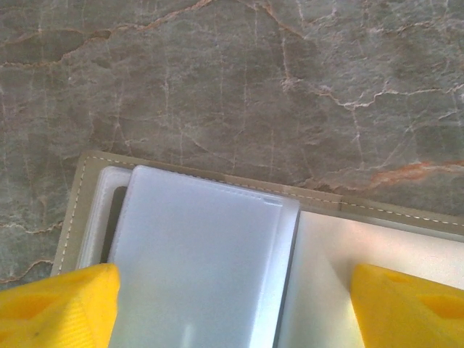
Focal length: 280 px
**Question:** The gripper needs to line up with the card holder at pixel (377, 235); what side-to-side move does that take?
**Answer:** right by 1.9 in

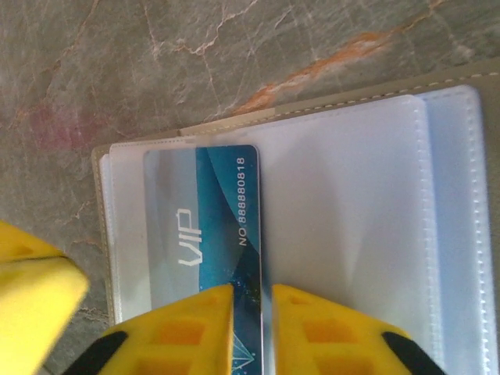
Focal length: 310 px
**Question:** The gripper needs to line up with the blue VIP card at pixel (222, 227); what side-to-side move does that take?
**Answer:** left by 0.4 in

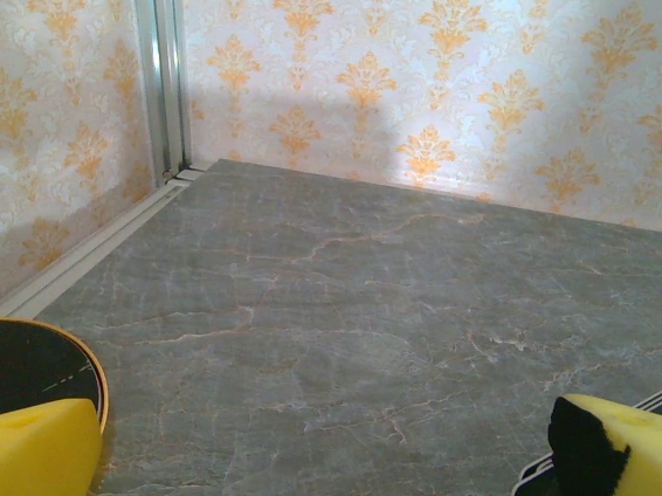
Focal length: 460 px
**Question:** The gripper needs to line up with the black gold-rimmed disc at pixel (12, 369); what side-to-side move does that take?
**Answer:** left by 5.9 in

